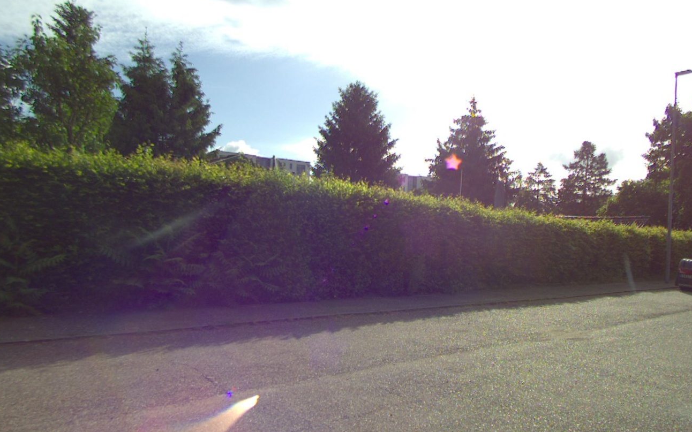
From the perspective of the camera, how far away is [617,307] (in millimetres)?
12259

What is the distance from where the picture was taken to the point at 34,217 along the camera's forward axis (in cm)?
724

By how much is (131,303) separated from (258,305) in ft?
6.46

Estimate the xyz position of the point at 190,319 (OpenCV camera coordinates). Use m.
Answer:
(-2.19, 1.40, 7.36)

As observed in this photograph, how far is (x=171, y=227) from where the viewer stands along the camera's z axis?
26.3 feet

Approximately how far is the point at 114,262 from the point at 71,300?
0.78 m

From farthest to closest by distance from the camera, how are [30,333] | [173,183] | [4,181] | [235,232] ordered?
1. [235,232]
2. [173,183]
3. [4,181]
4. [30,333]

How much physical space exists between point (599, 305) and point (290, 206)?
7.57 meters

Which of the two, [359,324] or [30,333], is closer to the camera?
[30,333]

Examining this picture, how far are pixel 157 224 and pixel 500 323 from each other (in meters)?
5.78

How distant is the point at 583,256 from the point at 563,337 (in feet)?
36.2

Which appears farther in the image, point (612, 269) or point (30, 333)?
point (612, 269)

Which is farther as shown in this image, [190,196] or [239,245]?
[239,245]

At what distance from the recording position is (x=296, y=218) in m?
9.88

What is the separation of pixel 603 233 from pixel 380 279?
11.5 m

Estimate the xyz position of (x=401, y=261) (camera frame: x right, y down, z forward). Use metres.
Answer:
(1.24, 0.99, 11.93)

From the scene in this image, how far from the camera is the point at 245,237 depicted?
30.5ft

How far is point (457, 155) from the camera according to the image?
39.5 m

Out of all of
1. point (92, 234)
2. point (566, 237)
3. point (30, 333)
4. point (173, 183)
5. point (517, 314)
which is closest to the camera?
point (30, 333)

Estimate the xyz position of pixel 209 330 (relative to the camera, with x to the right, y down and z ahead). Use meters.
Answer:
(-1.80, 1.44, 6.90)

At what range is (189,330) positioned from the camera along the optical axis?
22.4ft

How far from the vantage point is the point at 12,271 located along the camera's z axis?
23.0 ft

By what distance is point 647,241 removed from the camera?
71.7 feet
